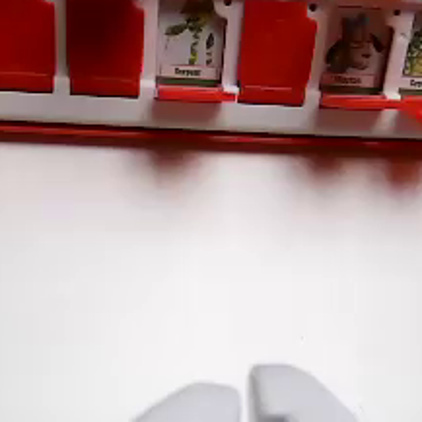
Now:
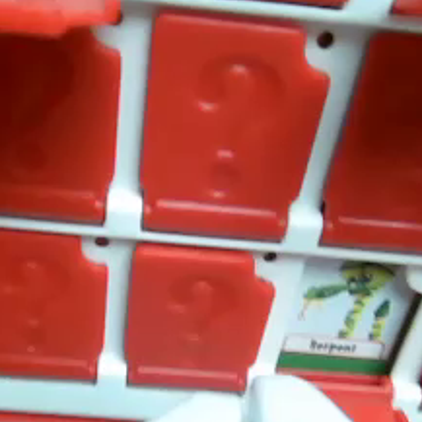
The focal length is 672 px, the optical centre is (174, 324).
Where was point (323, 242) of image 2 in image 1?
out of view
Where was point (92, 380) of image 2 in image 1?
[50, 89]
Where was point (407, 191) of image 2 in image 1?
out of view
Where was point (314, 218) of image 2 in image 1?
out of view
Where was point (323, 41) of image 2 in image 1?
out of view
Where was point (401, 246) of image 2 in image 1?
out of view
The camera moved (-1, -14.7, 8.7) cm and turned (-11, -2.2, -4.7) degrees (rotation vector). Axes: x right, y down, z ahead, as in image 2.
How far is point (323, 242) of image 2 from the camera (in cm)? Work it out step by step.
Same point in image 1: out of view, so can't triangulate
Depth ≈ 11.8 cm
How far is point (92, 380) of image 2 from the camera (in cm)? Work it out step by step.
Same point in image 1: (50, 89)
Lens distortion: small
Without the rotation = (50, 89) rotated by (11, 2.2, 4.7) degrees = (93, -76)
Shift in y = -76 − 380 = -456 px
Pixels from centre = -76 − 324 = -400 px
Depth = (focal length × move down − pixels from centre × move ahead) ÷ shift = (672 × (-14.7) − (-400) × 8.7) ÷ (-456) = (-9878.4 − (-3480)) ÷ (-456) = -6398.4 ÷ (-456) = 14.0 cm
